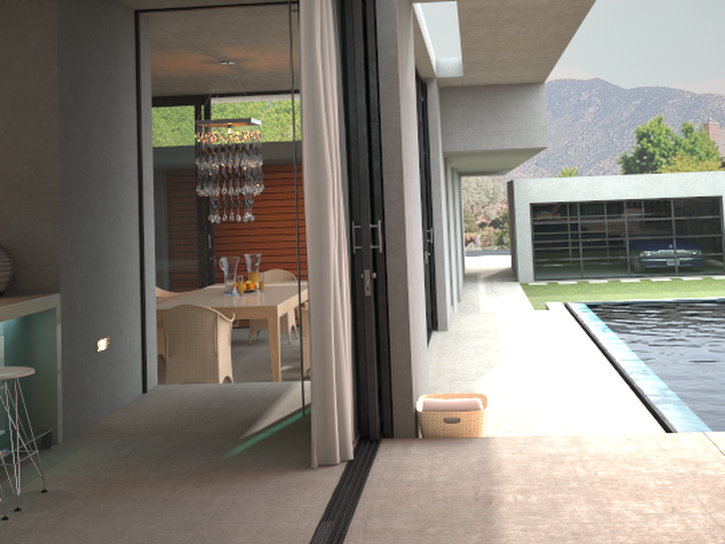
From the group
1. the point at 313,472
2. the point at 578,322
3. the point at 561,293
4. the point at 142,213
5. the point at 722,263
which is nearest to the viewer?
the point at 313,472

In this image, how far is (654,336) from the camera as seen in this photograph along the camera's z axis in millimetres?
14151

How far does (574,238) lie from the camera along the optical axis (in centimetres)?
3238

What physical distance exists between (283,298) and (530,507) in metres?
6.36

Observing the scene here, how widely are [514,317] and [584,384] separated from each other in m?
5.94

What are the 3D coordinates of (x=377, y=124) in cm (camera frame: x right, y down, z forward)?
(9, -89, 719)

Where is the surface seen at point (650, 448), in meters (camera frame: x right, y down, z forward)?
(1.59, 0.95, 6.75)

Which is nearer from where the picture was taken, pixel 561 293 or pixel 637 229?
pixel 561 293

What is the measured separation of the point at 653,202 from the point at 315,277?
88.4ft

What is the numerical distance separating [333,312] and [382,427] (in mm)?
1151

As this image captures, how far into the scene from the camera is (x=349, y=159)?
7415 millimetres

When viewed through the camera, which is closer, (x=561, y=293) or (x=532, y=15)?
(x=532, y=15)

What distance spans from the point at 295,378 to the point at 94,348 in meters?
3.83

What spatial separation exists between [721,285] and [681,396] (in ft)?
64.6

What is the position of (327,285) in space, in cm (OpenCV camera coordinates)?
(-19, 7, 649)

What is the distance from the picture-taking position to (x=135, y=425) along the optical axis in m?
7.92

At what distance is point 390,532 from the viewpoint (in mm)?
5308

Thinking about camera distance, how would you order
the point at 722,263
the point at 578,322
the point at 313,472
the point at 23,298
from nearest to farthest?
1. the point at 313,472
2. the point at 23,298
3. the point at 578,322
4. the point at 722,263

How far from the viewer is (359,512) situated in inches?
223

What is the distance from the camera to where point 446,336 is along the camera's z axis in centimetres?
1493

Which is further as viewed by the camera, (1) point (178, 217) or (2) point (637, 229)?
(2) point (637, 229)

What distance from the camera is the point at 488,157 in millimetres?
20090

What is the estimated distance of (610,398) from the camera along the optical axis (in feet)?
33.1
